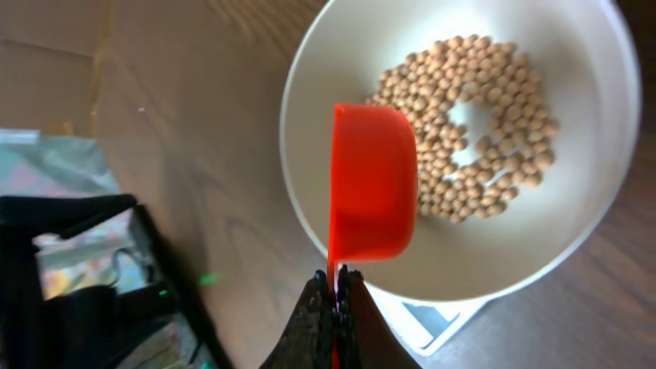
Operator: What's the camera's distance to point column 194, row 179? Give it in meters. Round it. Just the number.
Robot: 0.49
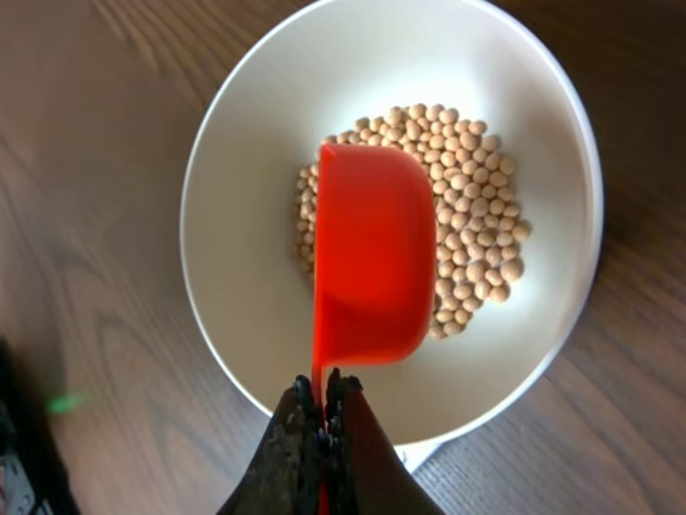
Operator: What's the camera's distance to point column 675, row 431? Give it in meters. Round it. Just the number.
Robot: 0.21
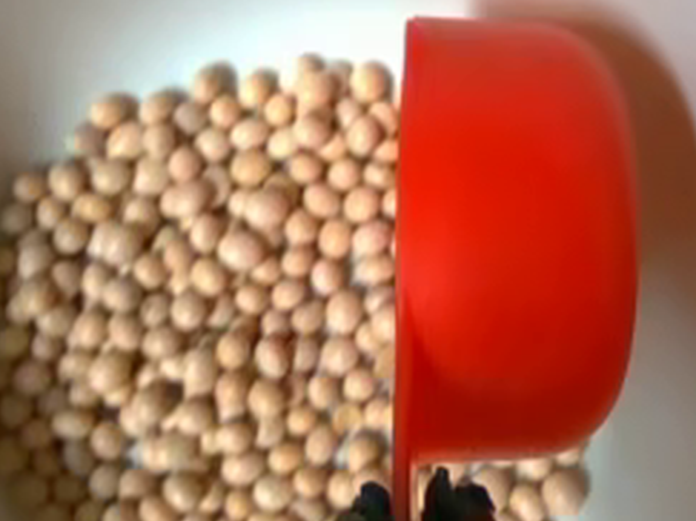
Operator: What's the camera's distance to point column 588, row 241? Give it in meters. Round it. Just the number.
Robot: 0.10
